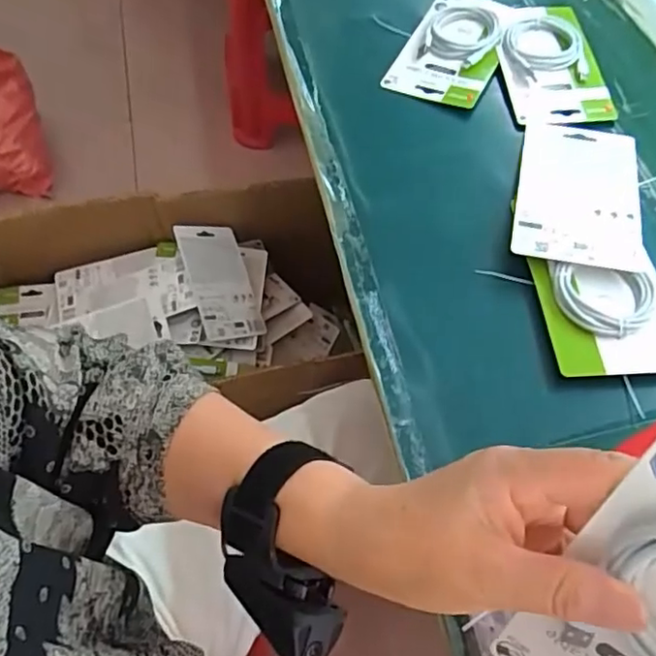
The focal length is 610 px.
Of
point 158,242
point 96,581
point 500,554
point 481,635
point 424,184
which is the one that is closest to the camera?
point 500,554

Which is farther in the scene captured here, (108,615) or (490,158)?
(490,158)

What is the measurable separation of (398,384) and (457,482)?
194 mm

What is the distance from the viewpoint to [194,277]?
877 mm

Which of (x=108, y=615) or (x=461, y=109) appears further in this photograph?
(x=461, y=109)

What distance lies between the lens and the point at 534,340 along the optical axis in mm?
458

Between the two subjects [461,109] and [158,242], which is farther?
[158,242]

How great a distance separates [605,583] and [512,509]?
0.039 meters

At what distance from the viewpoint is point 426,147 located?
1.848ft

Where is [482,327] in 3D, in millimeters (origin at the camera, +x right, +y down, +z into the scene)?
(122, -1, 473)

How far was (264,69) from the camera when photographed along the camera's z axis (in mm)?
1746

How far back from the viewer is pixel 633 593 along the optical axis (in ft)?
0.695

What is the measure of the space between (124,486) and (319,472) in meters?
0.126

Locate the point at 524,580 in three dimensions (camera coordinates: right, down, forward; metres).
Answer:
(0.072, 0.092, 0.222)

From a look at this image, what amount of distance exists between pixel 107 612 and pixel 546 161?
1.598 feet

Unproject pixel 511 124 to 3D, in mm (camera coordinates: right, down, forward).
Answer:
(181, -201, 584)

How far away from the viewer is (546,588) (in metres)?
0.219

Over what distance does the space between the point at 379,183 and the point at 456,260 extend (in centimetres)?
11.0

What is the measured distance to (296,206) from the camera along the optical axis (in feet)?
2.942

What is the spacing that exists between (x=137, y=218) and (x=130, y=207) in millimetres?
23

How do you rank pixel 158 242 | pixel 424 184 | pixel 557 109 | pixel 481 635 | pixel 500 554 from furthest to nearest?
pixel 158 242 → pixel 557 109 → pixel 424 184 → pixel 481 635 → pixel 500 554

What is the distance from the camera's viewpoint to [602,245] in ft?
1.543

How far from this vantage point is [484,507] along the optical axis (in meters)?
0.235
